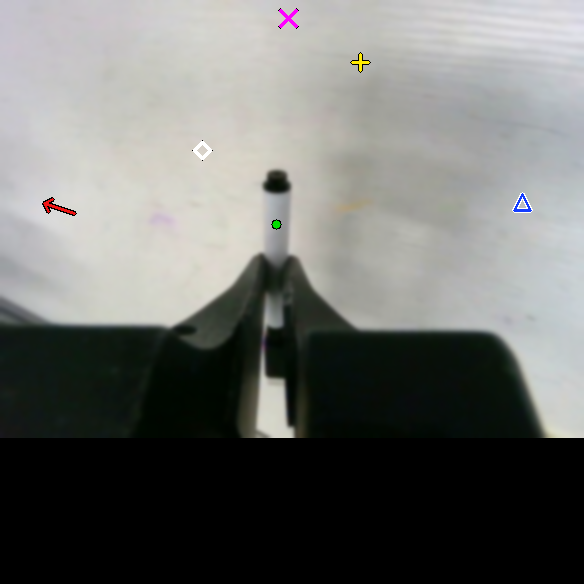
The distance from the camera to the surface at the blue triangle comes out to 16.7 centimeters.
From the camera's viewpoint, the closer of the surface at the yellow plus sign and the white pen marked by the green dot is the white pen marked by the green dot.
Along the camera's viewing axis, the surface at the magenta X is 18.3 centimeters out.
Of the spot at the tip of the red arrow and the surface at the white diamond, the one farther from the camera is the spot at the tip of the red arrow.
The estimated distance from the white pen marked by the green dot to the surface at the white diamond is 13.1 centimeters.
